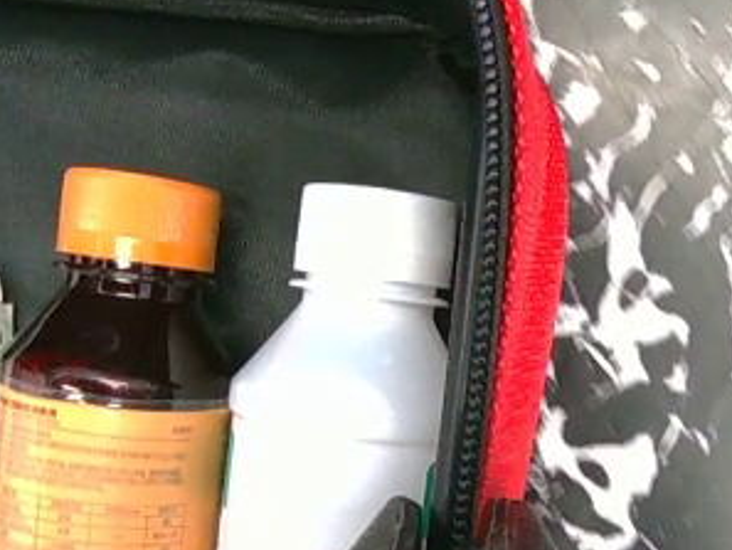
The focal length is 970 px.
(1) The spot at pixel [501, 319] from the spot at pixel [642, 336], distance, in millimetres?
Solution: 99
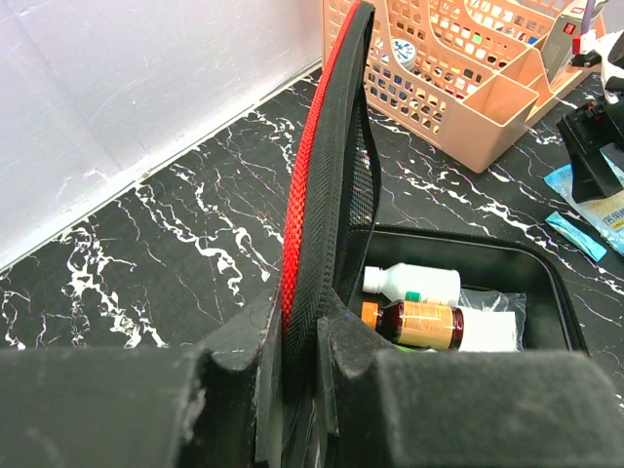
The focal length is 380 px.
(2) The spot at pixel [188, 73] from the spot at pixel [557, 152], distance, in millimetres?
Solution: 543
